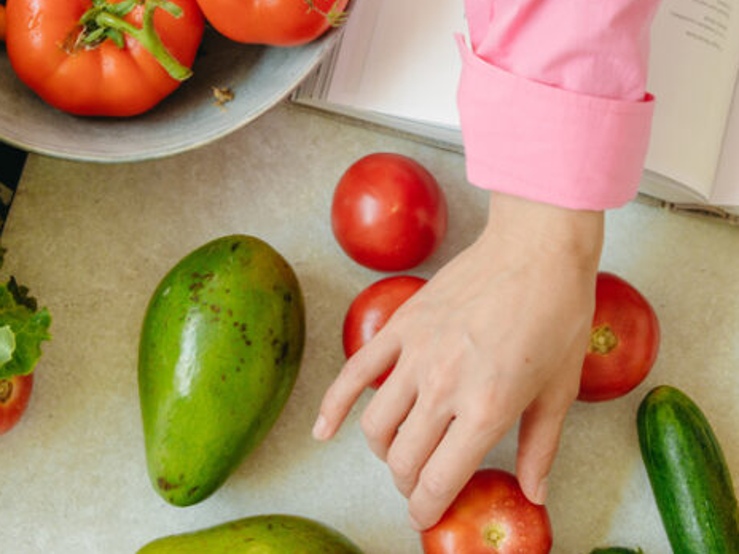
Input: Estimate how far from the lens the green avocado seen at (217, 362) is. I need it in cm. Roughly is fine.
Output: 66
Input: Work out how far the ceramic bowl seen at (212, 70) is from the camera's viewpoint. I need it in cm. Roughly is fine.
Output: 72
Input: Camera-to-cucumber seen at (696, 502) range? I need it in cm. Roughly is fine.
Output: 69
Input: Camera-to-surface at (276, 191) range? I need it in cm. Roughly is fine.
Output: 75
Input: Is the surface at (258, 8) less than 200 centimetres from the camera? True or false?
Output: true
